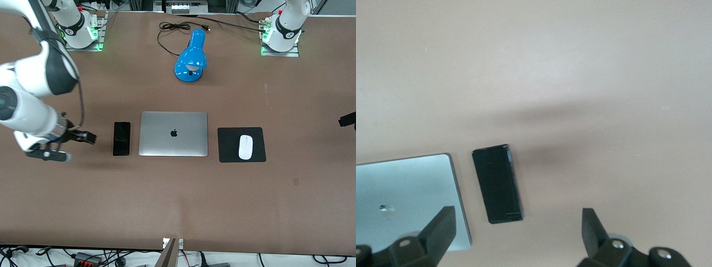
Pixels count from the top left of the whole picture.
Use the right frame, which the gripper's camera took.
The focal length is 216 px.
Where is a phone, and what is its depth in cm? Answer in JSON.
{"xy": [496, 182], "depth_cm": 41.8}
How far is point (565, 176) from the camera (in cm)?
41.8
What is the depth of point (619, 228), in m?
0.435
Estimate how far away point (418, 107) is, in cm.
40.2
